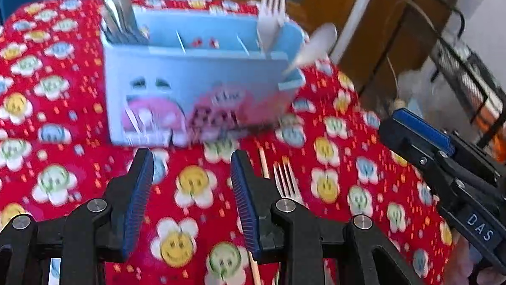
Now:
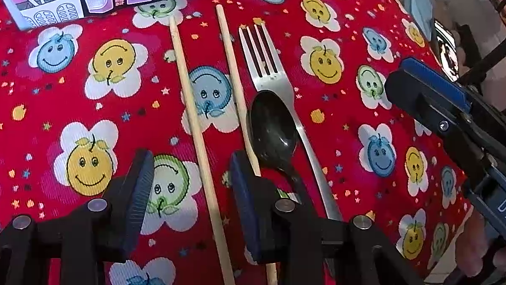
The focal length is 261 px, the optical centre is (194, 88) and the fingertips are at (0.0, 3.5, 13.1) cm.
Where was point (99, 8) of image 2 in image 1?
[181, 141]
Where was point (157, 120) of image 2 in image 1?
[222, 222]
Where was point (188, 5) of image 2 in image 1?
[240, 147]
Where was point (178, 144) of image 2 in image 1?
[235, 238]
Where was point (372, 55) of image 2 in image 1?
[361, 179]
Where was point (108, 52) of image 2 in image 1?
[190, 175]
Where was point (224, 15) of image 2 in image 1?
[264, 157]
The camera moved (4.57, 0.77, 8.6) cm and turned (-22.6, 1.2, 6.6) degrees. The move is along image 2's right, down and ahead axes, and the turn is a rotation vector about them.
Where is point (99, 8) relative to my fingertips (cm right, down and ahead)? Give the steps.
Match in image 1: (181, 141)
Lens distortion: too large to triangulate
Estimated depth ≈ 16.1 cm
Right of the camera ≈ -6.4 cm
Down from the camera ≈ -5.4 cm
Offset = (right, down, depth) - fingertips = (-6.4, -5.4, 16.1) - (0.0, 3.5, 13.1) = (-6.4, -8.9, 3.0) cm
Would closing now pinch that exact spot? no
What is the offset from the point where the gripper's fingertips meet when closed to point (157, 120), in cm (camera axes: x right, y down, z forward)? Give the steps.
Match in image 1: (222, 222)
Lens distortion: too large to triangulate
Estimated depth ≈ 13.3 cm
Right of the camera = (x - centre x) × depth / focal length = (157 - 194) × 13.3 / 261 = -1.9 cm
Down from the camera = (y - centre y) × depth / focal length = (120 - 88) × 13.3 / 261 = 1.6 cm
Offset = (right, down, depth) - fingertips = (-1.9, 1.6, 13.3) - (0.0, 3.5, 13.1) = (-1.9, -1.9, 0.2) cm
Would closing now pinch that exact spot? maybe
